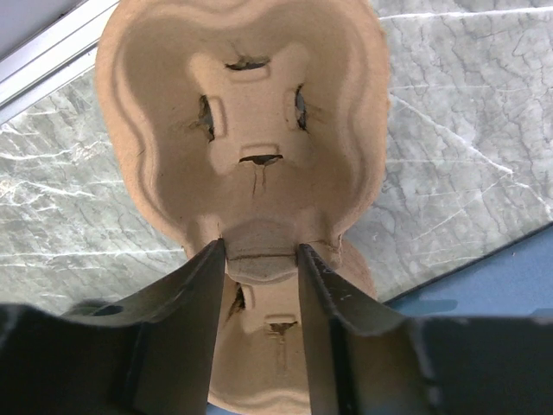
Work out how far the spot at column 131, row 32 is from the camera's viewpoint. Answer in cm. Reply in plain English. Along the camera's viewing axis, the spot at column 131, row 32 is 11.8 centimeters out.
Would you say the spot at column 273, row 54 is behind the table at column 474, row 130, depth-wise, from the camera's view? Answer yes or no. No.
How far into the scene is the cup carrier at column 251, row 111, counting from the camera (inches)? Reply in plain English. The camera is separated from the cup carrier at column 251, row 111 by 6.3 inches.
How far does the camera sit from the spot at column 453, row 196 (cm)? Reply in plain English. The spot at column 453, row 196 sits 20.5 centimeters from the camera.
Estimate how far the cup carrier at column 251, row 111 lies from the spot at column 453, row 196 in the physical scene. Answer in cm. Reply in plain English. The vector from the spot at column 453, row 196 to the cup carrier at column 251, row 111 has a length of 13.3 centimeters.
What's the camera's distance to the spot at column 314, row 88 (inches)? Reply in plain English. The camera sees the spot at column 314, row 88 at a depth of 5.8 inches.
